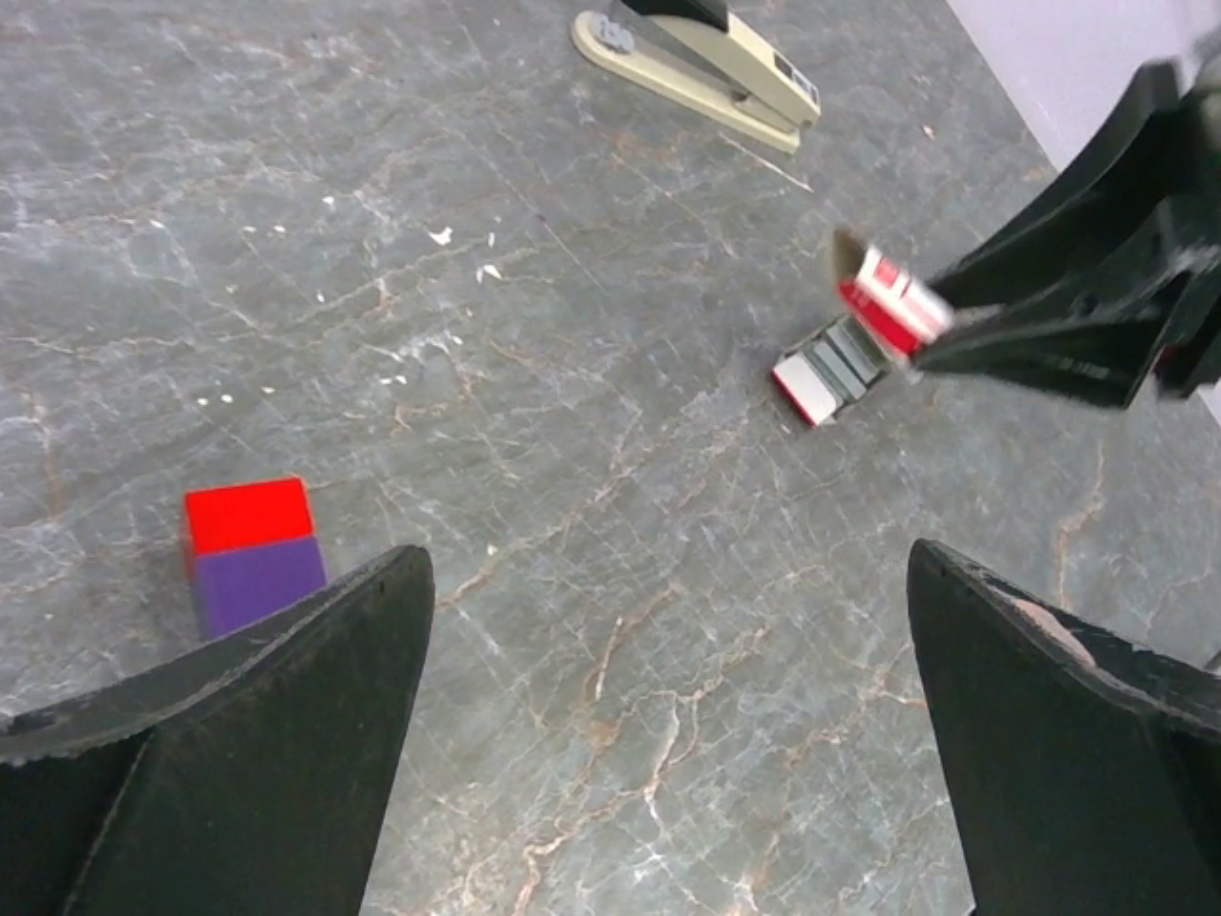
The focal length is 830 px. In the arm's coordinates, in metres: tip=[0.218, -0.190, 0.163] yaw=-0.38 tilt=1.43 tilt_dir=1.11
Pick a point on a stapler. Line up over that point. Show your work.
Stapler: at (762, 100)
Going straight down, the gripper lands at: (436, 732)
Error right in the image ≈ 0.134 m
Error up in the image ≈ 0.370 m
Image right, in the arm's axes = (cos(yaw), sin(yaw)) = (cos(-0.38), sin(-0.38)) = (0.929, -0.371)
Image up, in the arm's axes = (-sin(yaw), cos(yaw)) = (0.371, 0.929)
Move = error right * image right + error up * image up = 0.134 * (0.929, -0.371) + 0.370 * (0.371, 0.929) = (0.262, 0.294) m
Goal = tip + move = (0.218, -0.190) + (0.262, 0.294) = (0.480, 0.104) m
Length of the move = sqrt(0.262^2 + 0.294^2) = 0.394 m
Lined up before moving (within 0.02 m)? 0.394 >= 0.02, so no
